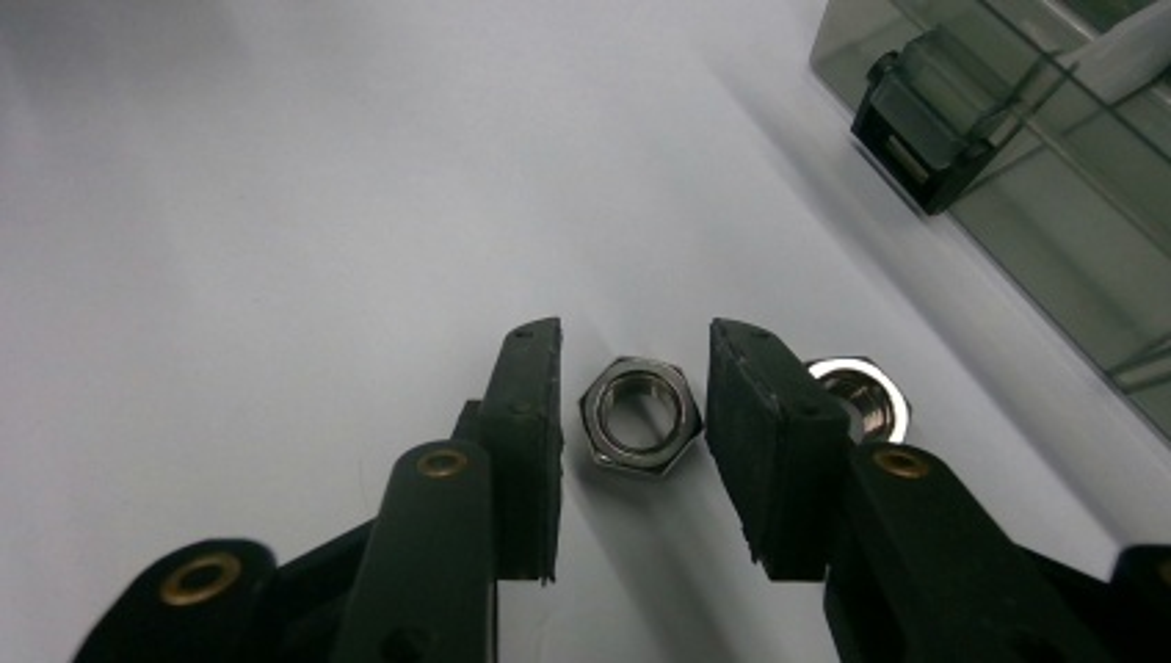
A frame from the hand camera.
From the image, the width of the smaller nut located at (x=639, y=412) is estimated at 18 millimetres.
